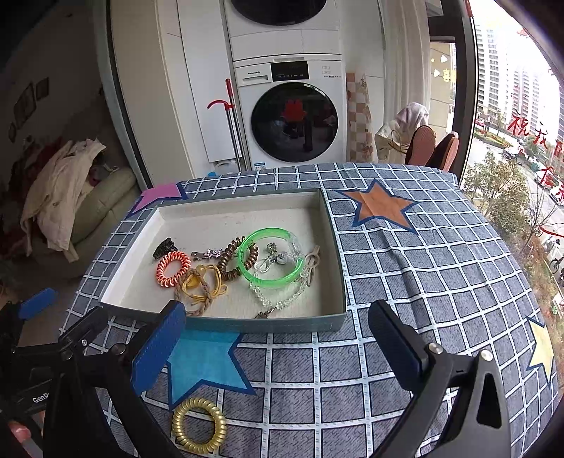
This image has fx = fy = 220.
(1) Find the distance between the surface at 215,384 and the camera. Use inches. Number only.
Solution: 6.4
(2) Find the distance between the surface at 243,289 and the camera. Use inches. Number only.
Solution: 9.3
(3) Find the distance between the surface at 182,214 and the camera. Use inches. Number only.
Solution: 14.0
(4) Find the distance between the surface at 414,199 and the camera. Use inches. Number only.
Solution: 13.3
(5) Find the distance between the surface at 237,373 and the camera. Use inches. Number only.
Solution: 6.7
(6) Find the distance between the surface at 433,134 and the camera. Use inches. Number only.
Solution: 22.8
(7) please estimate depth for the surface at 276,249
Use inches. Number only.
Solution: 10.9
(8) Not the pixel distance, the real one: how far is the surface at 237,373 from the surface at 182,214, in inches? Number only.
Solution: 11.1
